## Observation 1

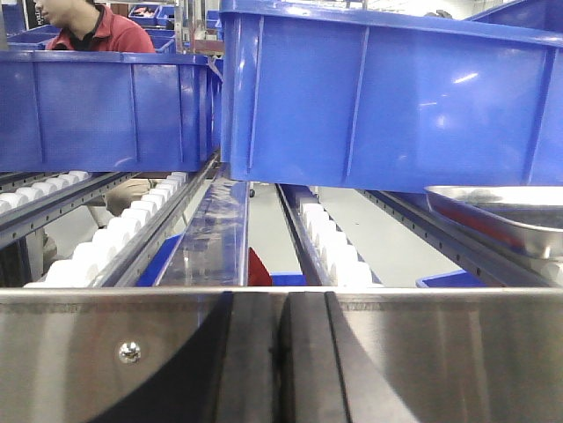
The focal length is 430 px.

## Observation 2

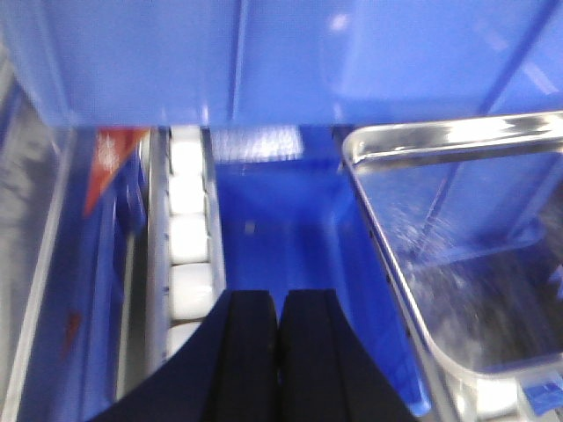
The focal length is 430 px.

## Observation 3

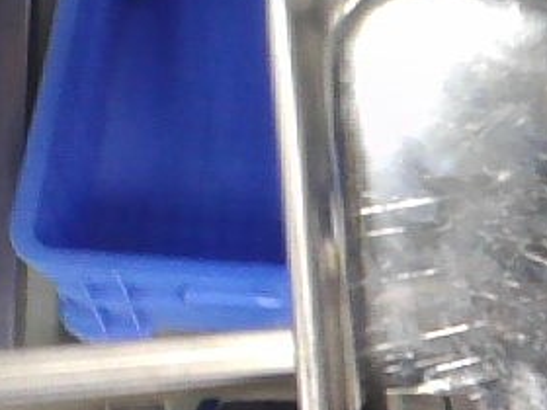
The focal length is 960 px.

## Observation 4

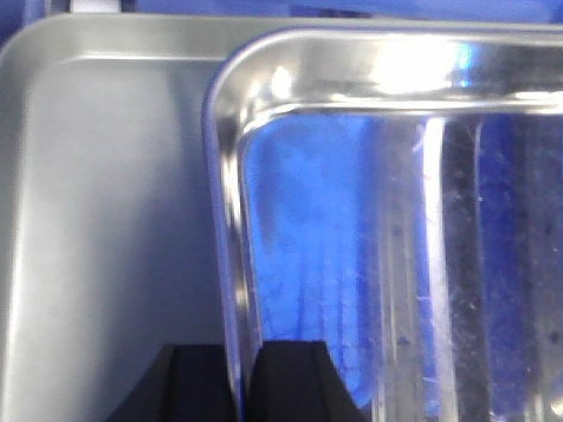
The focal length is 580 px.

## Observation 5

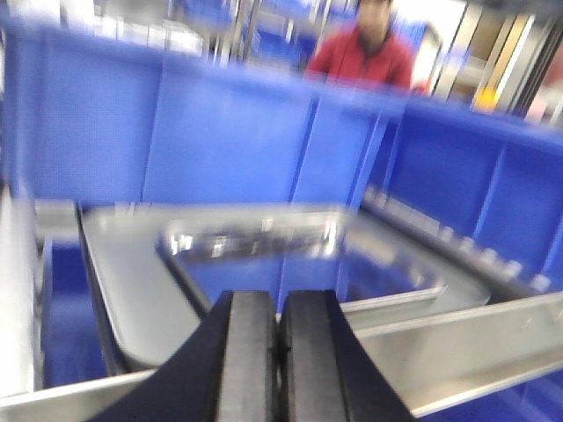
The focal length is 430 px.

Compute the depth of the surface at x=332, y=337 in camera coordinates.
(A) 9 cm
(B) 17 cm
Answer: A
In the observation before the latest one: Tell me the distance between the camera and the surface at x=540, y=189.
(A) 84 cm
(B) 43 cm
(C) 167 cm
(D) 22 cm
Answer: D
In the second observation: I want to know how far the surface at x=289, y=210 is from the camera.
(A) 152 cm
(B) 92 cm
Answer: B
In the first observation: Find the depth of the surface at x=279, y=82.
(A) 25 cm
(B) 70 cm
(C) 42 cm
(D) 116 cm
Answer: C
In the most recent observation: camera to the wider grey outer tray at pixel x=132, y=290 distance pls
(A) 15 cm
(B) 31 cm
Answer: B
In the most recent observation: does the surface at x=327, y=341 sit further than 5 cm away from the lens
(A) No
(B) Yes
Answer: B
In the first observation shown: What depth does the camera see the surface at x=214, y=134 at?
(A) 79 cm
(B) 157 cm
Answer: A
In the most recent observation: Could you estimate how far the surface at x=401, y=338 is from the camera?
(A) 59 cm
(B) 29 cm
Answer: B
